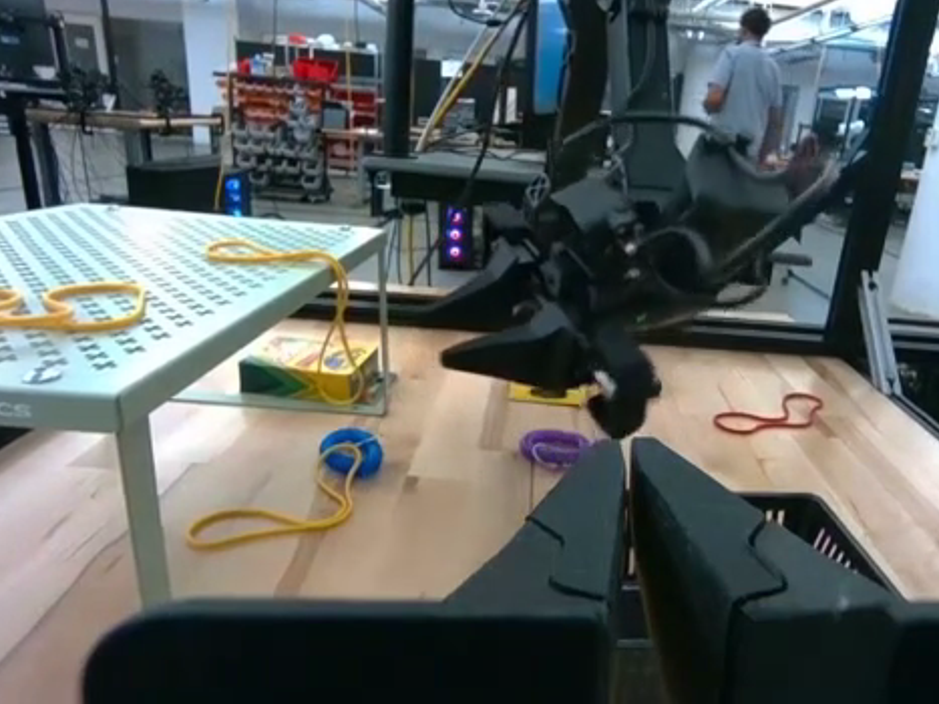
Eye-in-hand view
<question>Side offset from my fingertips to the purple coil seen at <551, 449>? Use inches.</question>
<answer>My estimate is 1.0in left.</answer>
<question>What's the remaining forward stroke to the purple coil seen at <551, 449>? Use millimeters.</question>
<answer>That'd be 349mm.</answer>
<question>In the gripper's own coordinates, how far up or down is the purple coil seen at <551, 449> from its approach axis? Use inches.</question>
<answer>It's 7.4in down.</answer>
